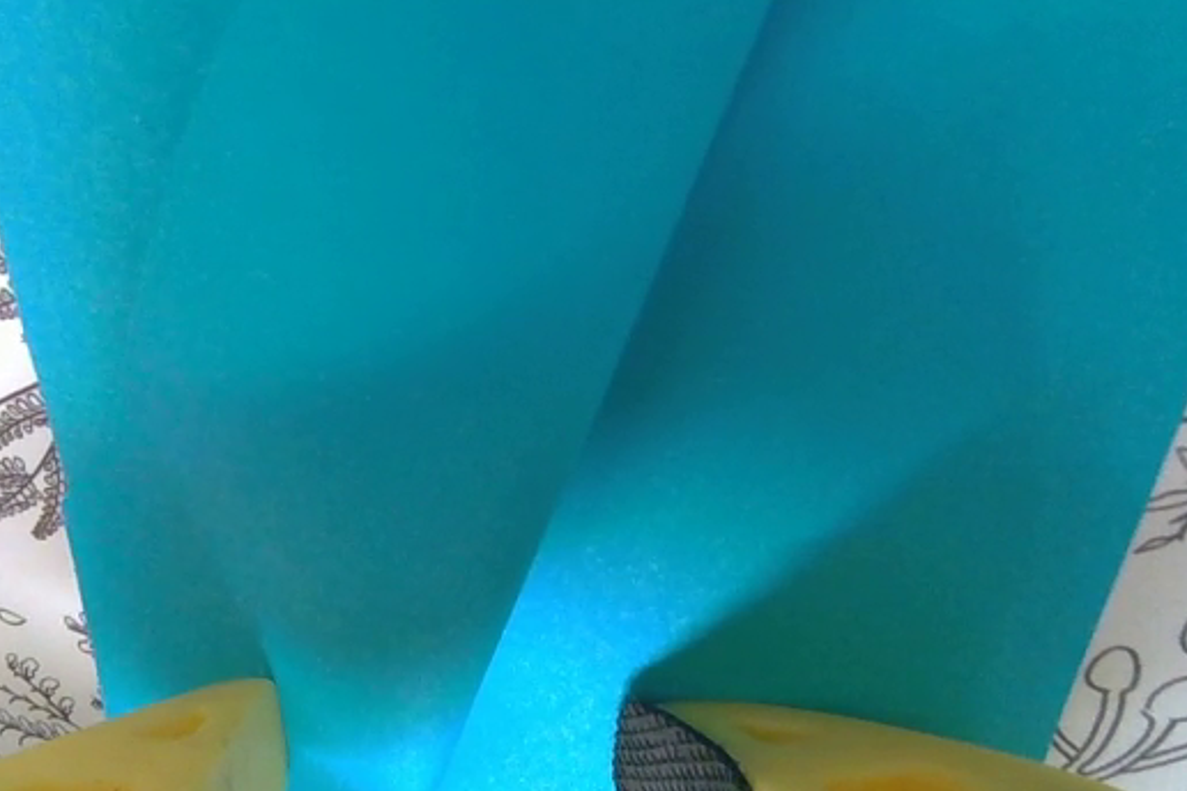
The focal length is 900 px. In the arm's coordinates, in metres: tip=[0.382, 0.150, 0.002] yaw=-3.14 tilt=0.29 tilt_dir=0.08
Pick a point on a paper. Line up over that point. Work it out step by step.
Paper: pixel (488, 350)
Where the gripper would land: (482, 713)
Error right in the picture ≈ 0.002 m
Error up in the picture ≈ 0.043 m
Picture right, in the arm's axes = (cos(yaw), sin(yaw)) = (cos(-3.14), sin(-3.14)) = (-1.000, -0.002)
Picture up, in the arm's axes = (-sin(yaw), cos(yaw)) = (0.002, -1.000)
Move = error right × picture right + error up × picture up = 0.002 × (-1.000, -0.002) + 0.043 × (0.002, -1.000) = (-0.002, -0.043) m
Goal = tip + move = (0.382, 0.150) + (-0.002, -0.043) = (0.380, 0.107) m
Distance to move = √((-0.002)² + (-0.043)²) = 0.043 m
Already lined up (within 0.02 m)? 0.043 ≥ 0.02, so no
